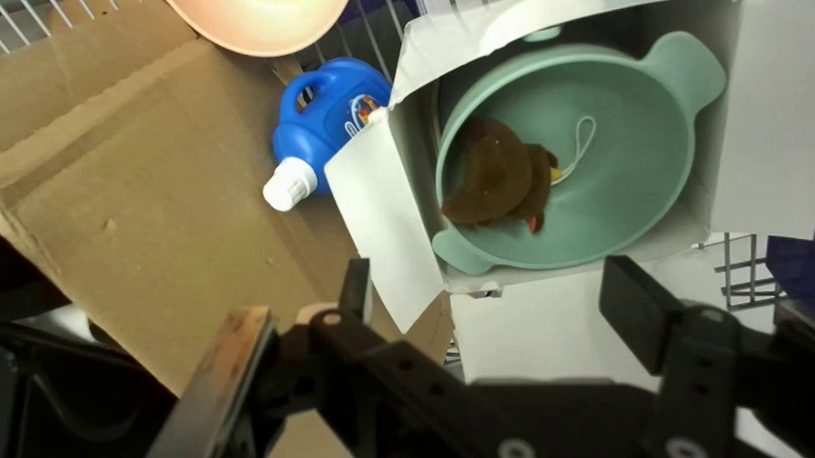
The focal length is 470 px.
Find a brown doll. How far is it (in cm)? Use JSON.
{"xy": [493, 171], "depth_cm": 23.9}
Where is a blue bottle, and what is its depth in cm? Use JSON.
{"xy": [327, 120], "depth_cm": 28.2}
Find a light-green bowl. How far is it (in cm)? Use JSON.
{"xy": [618, 191], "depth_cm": 24.6}
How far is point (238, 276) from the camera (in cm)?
25.1
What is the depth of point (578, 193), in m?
0.262
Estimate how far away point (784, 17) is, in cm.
17.0
